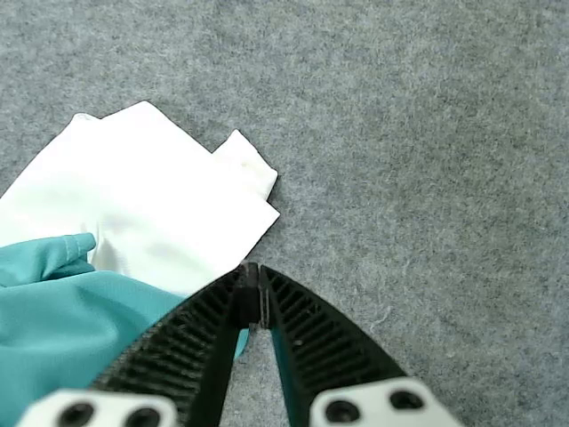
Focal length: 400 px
Question: How far does the white shirt at (152, 209) lie from the point of view of this shot?
Answer: approx. 23.3 cm

Question: What's the spatial distance between the point at (238, 390) and the point at (378, 229)?
Answer: approx. 13.0 cm

Question: Tell me how far it is between the white shirt at (152, 209) and the point at (442, 213).
Answer: approx. 17.2 cm

Question: depth from camera for the point at (170, 22)
Answer: approx. 24.5 cm

Question: Let me check the distance from the point at (170, 22) to the point at (506, 318).
Answer: approx. 27.1 cm

Question: Along the viewing direction, how far away is the point at (378, 229)?
Answer: approx. 24.6 cm

